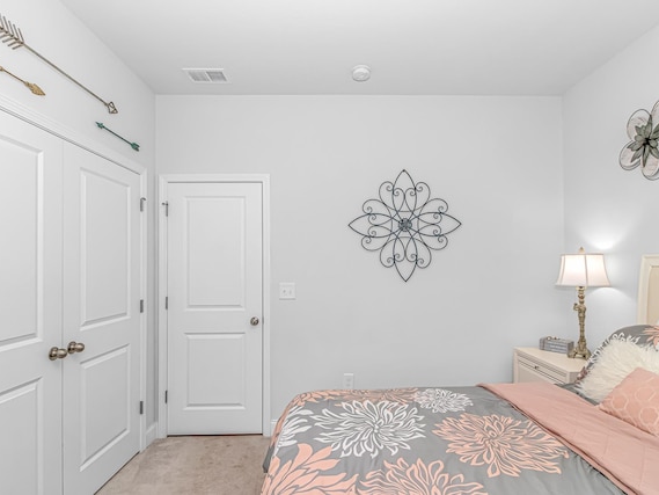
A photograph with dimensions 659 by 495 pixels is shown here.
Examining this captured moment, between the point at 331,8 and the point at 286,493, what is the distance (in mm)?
2226

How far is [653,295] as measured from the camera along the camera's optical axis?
223 centimetres

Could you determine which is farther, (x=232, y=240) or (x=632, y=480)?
(x=232, y=240)

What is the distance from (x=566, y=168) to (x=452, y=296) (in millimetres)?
1405

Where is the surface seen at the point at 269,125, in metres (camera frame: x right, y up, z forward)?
(-0.49, 0.99, 3.15)

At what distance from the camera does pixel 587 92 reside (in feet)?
9.40

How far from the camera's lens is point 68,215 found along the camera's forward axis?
2.09m

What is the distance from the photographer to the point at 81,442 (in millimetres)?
2183

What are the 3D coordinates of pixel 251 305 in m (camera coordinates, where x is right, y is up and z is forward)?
(-0.62, -0.46, 3.10)

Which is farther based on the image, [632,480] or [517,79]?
[517,79]

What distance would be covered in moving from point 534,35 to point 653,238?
1.43 m

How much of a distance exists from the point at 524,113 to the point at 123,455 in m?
3.95

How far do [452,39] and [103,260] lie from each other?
100 inches

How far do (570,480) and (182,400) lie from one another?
2731 millimetres

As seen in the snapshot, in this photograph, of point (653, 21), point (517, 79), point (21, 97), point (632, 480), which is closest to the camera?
point (632, 480)

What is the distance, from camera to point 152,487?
237cm

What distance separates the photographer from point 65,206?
2.06m

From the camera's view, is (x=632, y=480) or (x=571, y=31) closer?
(x=632, y=480)

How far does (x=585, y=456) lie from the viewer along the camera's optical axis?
130 centimetres

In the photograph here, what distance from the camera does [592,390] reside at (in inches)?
71.7

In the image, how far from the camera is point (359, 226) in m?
3.15

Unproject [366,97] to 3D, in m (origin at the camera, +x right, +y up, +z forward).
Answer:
(0.30, 1.23, 3.16)

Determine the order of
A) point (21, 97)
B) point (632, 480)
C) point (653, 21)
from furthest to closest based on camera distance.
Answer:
1. point (653, 21)
2. point (21, 97)
3. point (632, 480)
